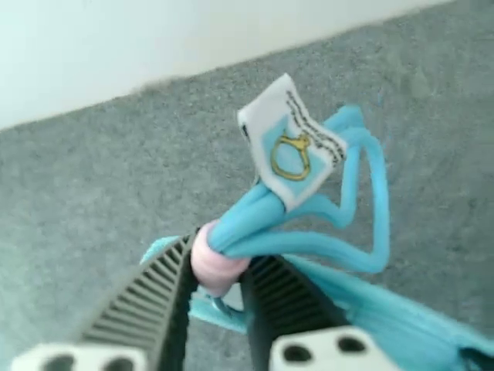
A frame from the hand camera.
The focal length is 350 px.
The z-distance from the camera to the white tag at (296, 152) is four inches.
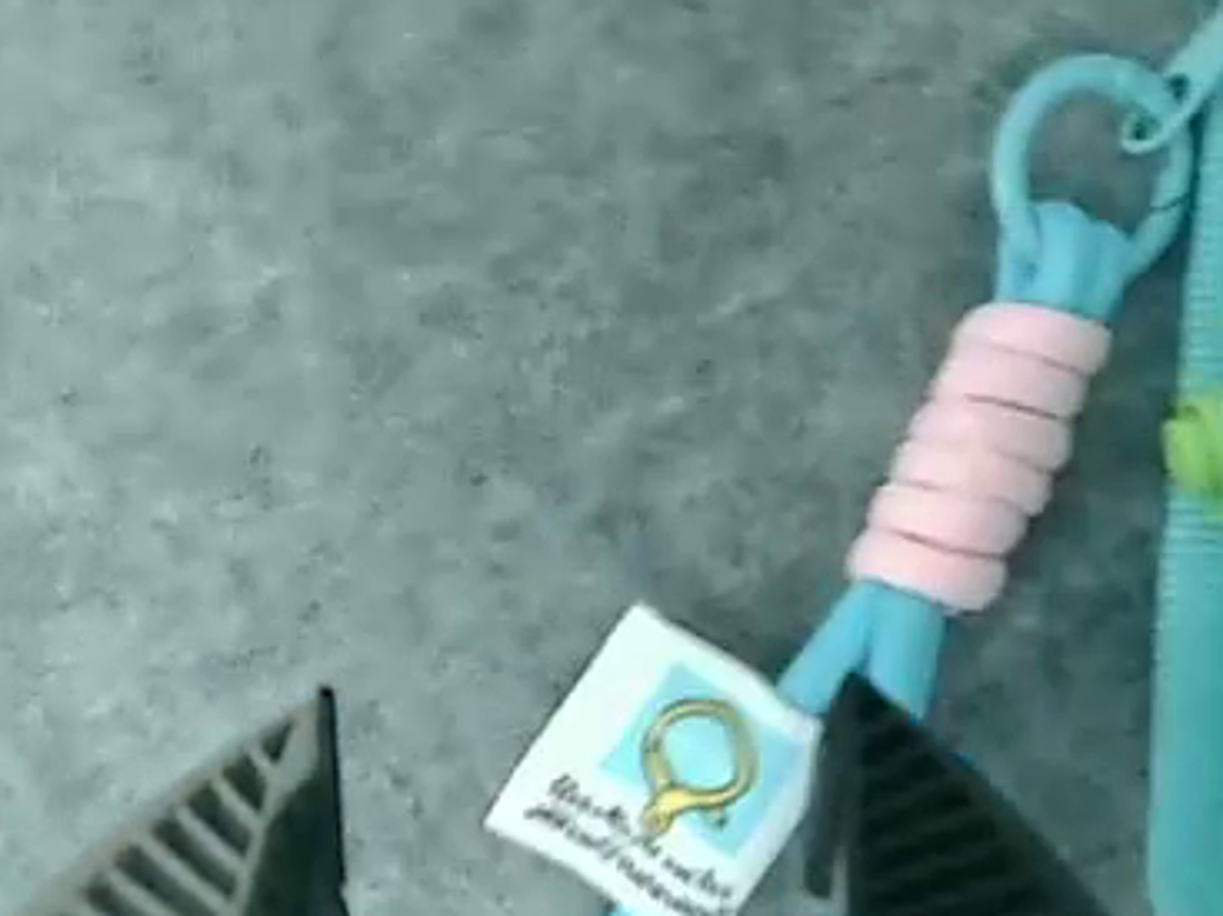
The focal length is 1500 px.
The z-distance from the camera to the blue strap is six inches.
